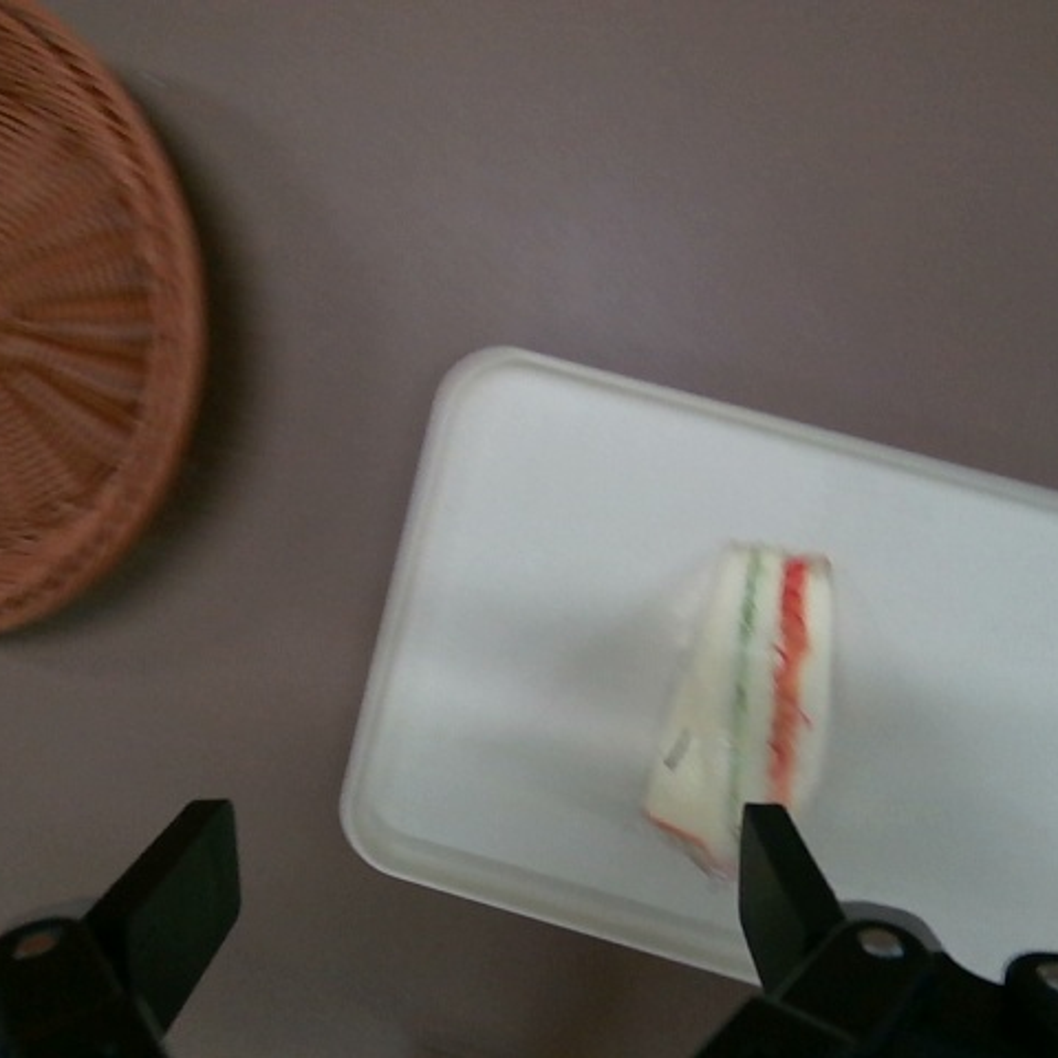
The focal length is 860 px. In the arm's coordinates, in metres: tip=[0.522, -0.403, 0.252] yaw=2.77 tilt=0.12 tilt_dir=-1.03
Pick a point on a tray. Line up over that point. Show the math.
Tray: at (554, 554)
Spot straight below the gripper: (579, 601)
Offset right in the image ≈ -0.012 m
Offset up in the image ≈ 0.023 m
Image right, in the arm's axes = (cos(yaw), sin(yaw)) = (cos(2.77), sin(2.77)) = (-0.932, 0.363)
Image up, in the arm's axes = (-sin(yaw), cos(yaw)) = (-0.363, -0.932)
Move = offset right × image right + offset up × image up = -0.012 × (-0.932, 0.363) + 0.023 × (-0.363, -0.932) = (0.003, -0.026) m
Goal = tip + move = (0.522, -0.403) + (0.003, -0.026) = (0.525, -0.429) m
Length of the move = √(0.003² + (-0.026)²) = 0.026 m
Lined up before the move (within 0.02 m)? 0.026 ≥ 0.02, so no
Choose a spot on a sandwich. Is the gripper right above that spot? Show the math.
Sandwich: at (754, 686)
Spot straight below the gripper: (579, 601)
Offset right in the image ≈ 0.083 m
Offset up in the image ≈ -0.040 m
Image right, in the arm's axes = (cos(yaw), sin(yaw)) = (cos(2.77), sin(2.77)) = (-0.932, 0.363)
Image up, in the arm's axes = (-sin(yaw), cos(yaw)) = (-0.363, -0.932)
Move = offset right × image right + offset up × image up = 0.083 × (-0.932, 0.363) + (-0.040) × (-0.363, -0.932) = (-0.063, 0.067) m
Goal = tip + move = (0.522, -0.403) + (-0.063, 0.067) = (0.459, -0.336) m
Length of the move = √((-0.063)² + 0.067²) = 0.092 m
Lined up (within 0.02 m)? 0.092 ≥ 0.02, so no
